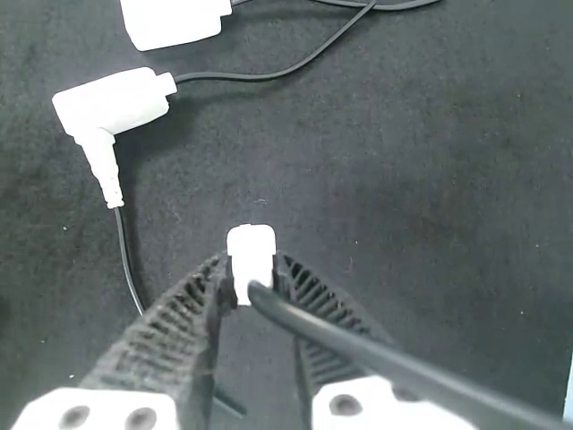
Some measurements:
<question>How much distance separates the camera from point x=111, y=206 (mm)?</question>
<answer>203mm</answer>
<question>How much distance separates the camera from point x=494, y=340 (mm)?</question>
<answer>220mm</answer>
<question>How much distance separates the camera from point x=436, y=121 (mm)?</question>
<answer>233mm</answer>
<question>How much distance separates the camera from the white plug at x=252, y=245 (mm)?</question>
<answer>127mm</answer>
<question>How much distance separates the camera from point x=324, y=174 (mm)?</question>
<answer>223mm</answer>
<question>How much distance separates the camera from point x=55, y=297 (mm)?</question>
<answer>203mm</answer>
